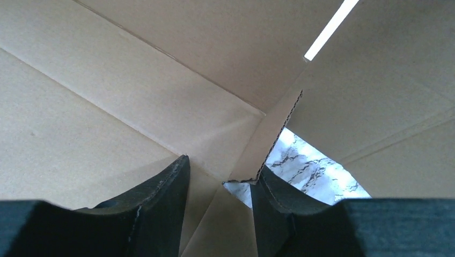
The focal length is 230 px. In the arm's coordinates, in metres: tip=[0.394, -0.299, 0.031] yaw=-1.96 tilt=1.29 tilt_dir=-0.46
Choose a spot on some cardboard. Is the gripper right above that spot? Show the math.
Cardboard: at (383, 132)
Going straight down, the gripper lands at: (215, 164)
Gap right in the image ≈ 0.087 m
Gap up in the image ≈ 0.009 m
Image right, in the arm's axes = (cos(yaw), sin(yaw)) = (cos(-1.96), sin(-1.96)) = (-0.379, -0.925)
Image up, in the arm's axes = (-sin(yaw), cos(yaw)) = (0.925, -0.379)
Move = gap right × image right + gap up × image up = 0.087 × (-0.379, -0.925) + 0.009 × (0.925, -0.379) = (-0.025, -0.084) m
New position = tip + move = (0.394, -0.299) + (-0.025, -0.084) = (0.369, -0.383) m
Length of the move = √((-0.025)² + (-0.084)²) = 0.088 m
Lined up (within 0.02 m)? 0.088 ≥ 0.02, so no
